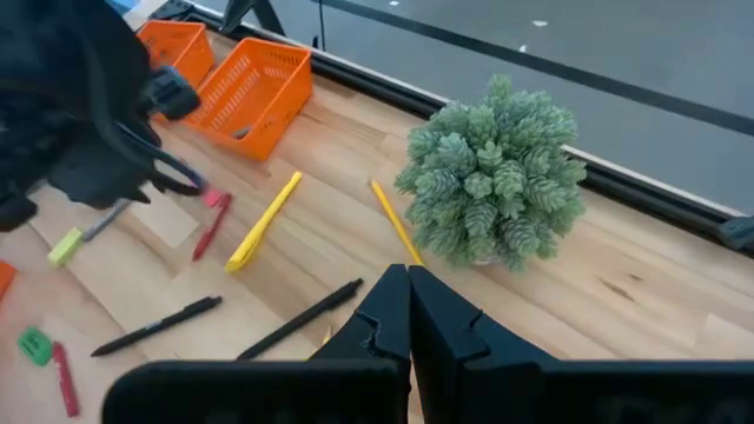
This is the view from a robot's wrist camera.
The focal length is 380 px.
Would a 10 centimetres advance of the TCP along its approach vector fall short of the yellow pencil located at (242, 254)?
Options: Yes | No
Yes
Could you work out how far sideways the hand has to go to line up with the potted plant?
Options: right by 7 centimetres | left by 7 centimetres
right by 7 centimetres
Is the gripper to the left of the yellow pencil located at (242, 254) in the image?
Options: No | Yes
No
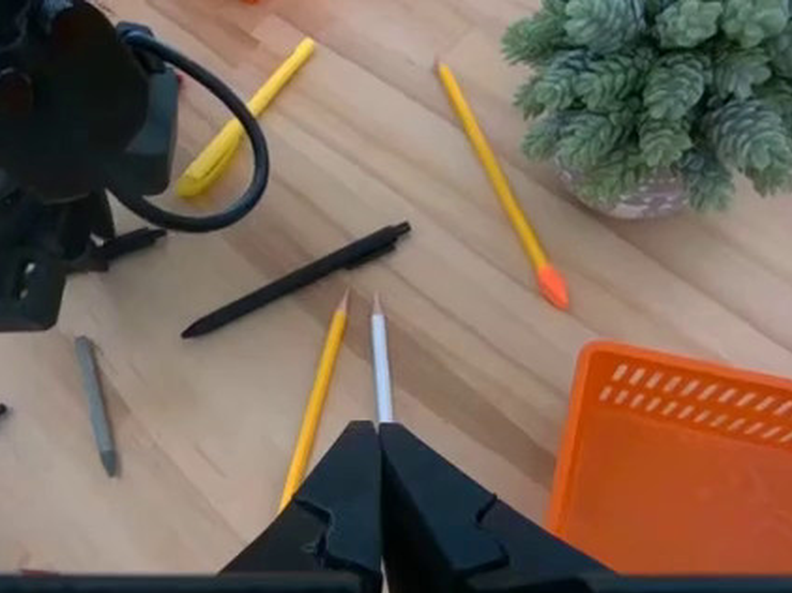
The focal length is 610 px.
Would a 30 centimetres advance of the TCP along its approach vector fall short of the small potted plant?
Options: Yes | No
No
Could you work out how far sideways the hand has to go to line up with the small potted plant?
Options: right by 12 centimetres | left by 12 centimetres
right by 12 centimetres
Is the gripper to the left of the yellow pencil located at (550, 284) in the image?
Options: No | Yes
Yes
